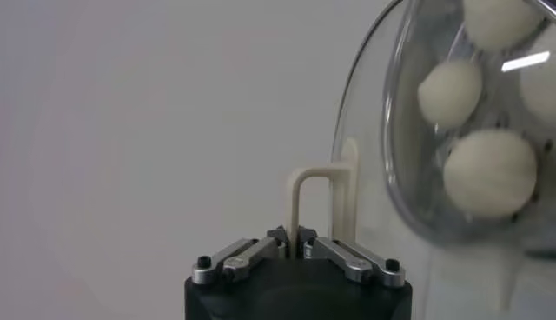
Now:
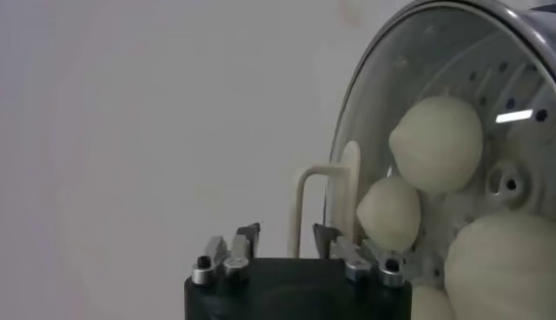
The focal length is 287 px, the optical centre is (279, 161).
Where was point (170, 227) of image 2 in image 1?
[225, 150]
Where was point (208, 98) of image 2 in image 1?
[264, 31]
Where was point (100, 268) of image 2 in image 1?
[162, 183]
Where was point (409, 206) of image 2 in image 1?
[474, 76]
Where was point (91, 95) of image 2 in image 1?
[158, 25]
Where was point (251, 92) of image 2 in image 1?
[304, 27]
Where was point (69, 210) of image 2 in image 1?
[136, 131]
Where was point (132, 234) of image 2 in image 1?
[191, 155]
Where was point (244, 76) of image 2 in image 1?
[298, 11]
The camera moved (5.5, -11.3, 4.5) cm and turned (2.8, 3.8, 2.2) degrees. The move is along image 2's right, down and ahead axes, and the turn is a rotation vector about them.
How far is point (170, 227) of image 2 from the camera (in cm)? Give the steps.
In image 1: (225, 150)
Lens distortion: small
Without the rotation = (225, 150) rotated by (-2.8, -3.8, -2.2) degrees = (205, 166)
Parallax in y = 166 - 227 = -61 px
Pixels from centre = 166 - 161 = 5 px
Depth = (focal length * move down - pixels from centre * move ahead) / parallax = (287 * (-11.3) - 5 * 4.5) / (-61) = (-3243.1 - 22.5) / (-61) = -3265.6 / (-61) = 53.5 cm
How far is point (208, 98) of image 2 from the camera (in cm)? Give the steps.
In image 1: (264, 31)
Lens distortion: small
Without the rotation = (264, 31) rotated by (-2.8, -3.8, -2.2) degrees = (241, 48)
Parallax in y = 48 - 98 = -50 px
Pixels from centre = 48 - 161 = -113 px
Depth = (focal length * move down - pixels from centre * move ahead) / parallax = (287 * (-11.3) - (-113) * 4.5) / (-50) = (-3243.1 - (-508.5)) / (-50) = -2734.6 / (-50) = 54.7 cm
